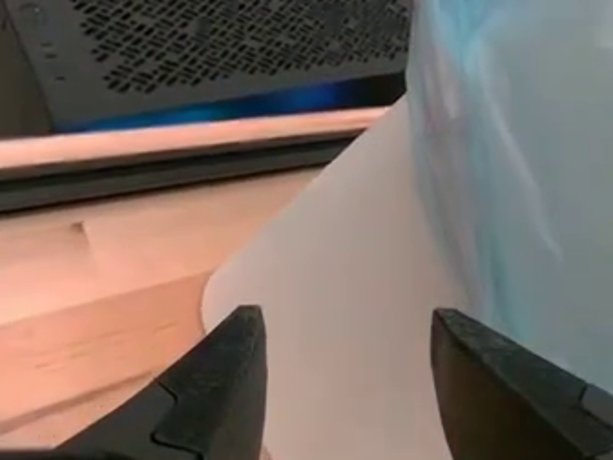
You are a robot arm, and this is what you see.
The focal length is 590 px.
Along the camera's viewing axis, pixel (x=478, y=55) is 15 cm out.
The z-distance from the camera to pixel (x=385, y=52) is 83 cm.
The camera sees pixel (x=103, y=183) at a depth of 32 cm.
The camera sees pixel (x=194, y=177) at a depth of 35 cm.
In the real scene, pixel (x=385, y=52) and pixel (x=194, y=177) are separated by 56 cm, point to point.
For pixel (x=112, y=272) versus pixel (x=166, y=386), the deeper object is pixel (x=112, y=272).
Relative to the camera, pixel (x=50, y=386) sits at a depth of 28 cm.
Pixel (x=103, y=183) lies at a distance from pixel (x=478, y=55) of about 23 cm.
